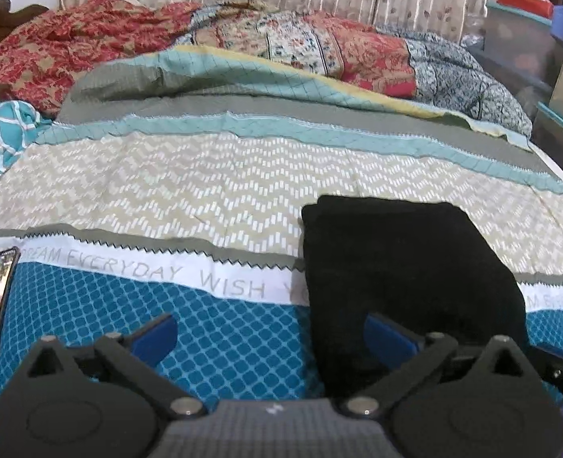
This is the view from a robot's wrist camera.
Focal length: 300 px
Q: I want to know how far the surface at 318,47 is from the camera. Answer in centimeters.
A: 62.8 cm
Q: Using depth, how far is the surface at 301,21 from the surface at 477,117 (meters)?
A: 0.619 m
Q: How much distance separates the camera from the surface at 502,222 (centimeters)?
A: 37.0 cm
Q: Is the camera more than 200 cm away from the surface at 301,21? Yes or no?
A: no
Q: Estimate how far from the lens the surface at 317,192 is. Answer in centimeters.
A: 39.3 cm
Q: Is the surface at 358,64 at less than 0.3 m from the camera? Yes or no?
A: no
